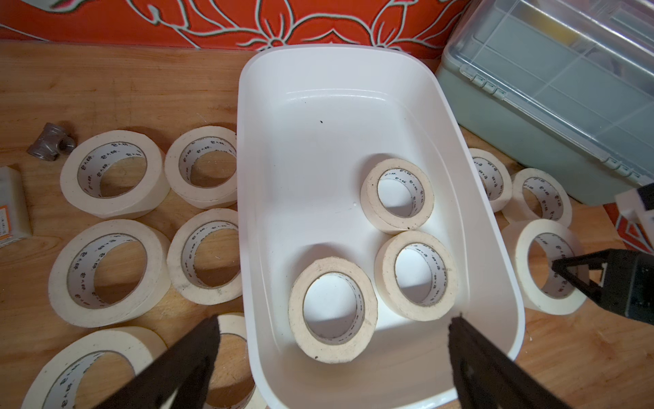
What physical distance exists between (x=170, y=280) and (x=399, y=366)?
31.6 centimetres

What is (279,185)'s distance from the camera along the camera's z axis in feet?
1.216

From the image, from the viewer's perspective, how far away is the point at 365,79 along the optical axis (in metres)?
0.430

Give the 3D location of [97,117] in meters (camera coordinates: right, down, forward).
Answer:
(-0.371, -0.120, 0.365)

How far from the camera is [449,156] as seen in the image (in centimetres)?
37.3

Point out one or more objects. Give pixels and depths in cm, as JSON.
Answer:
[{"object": "grey-green lidded box", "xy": [552, 89], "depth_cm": 35.0}, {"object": "storage box", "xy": [318, 141], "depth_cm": 40.9}]

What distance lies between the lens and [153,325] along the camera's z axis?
287 mm

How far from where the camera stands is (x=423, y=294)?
0.347m

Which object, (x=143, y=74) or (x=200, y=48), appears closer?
(x=143, y=74)

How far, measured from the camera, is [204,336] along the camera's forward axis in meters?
0.086

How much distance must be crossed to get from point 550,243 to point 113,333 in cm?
60.6

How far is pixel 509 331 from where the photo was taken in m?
0.276

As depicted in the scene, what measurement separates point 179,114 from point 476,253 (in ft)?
1.702

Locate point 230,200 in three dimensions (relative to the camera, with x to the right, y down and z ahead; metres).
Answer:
(-0.145, 0.004, 0.334)

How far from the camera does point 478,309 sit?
0.325m

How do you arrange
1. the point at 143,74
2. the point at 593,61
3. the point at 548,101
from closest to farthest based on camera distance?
the point at 593,61 → the point at 548,101 → the point at 143,74

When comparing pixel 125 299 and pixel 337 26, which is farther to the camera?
pixel 337 26

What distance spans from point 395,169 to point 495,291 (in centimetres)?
21.1
